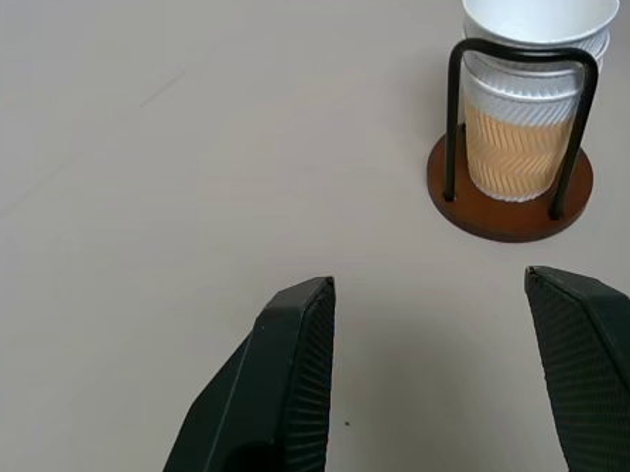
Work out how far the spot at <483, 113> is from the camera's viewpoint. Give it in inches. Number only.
10.8

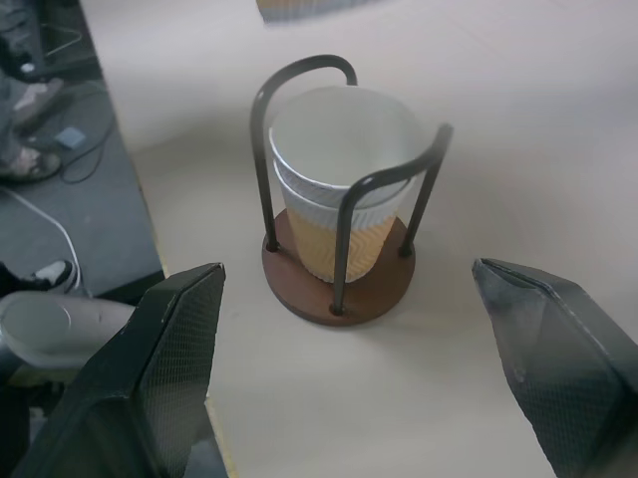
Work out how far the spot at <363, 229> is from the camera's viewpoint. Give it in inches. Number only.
7.8

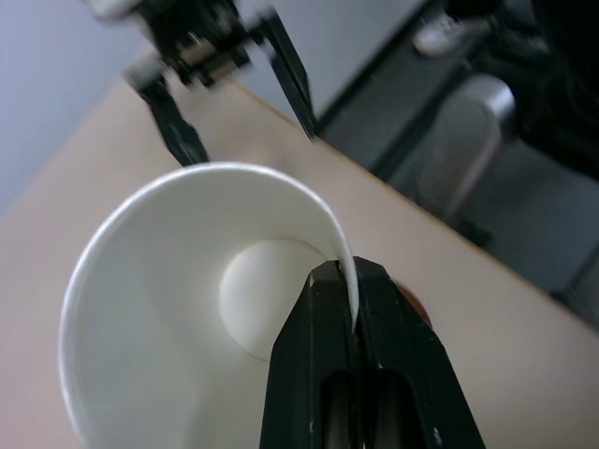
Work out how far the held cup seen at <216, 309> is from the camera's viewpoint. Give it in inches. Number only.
5.5

